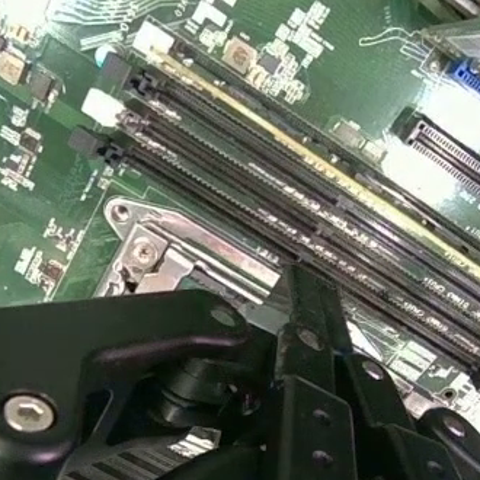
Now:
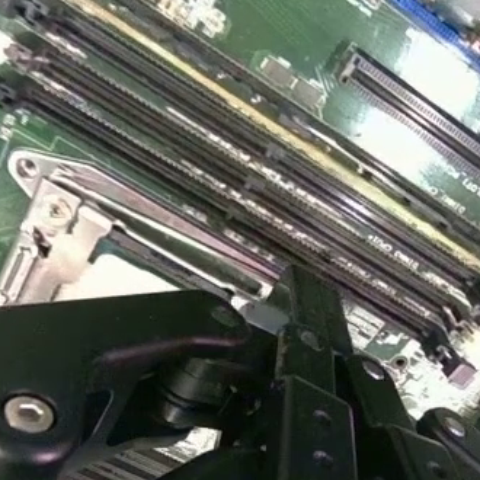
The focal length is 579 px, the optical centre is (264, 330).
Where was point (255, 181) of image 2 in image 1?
[324, 227]
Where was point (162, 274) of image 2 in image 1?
hidden
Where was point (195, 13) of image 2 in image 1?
[278, 84]
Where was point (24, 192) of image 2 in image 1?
[116, 235]
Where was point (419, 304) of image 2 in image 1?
[469, 341]
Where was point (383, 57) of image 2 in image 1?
[444, 123]
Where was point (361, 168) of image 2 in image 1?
[424, 218]
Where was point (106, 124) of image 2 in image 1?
[194, 176]
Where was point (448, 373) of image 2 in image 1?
out of view
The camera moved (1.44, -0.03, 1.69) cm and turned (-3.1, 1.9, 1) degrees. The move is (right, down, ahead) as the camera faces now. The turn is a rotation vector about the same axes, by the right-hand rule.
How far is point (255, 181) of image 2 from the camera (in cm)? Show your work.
Match in image 1: (324, 227)
Lens distortion: small
Corrected for the turn = (324, 227) rotated by (3.1, -1.9, -1) degrees = (303, 194)
Parallax in x = 303 - 255 = 48 px
Pixels from centre = 303 - 264 = 39 px
Depth = (focal length * move right - pixels from centre * move ahead) / parallax = (579 * 1.44 - 39 * 1.69) / 48 = (833.76 - 65.91) / 48 = 767.85 / 48 = 16.0 cm
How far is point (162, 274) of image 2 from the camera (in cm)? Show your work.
Match in image 1: hidden, so can't triangulate
Estimated depth ≈ 16.7 cm
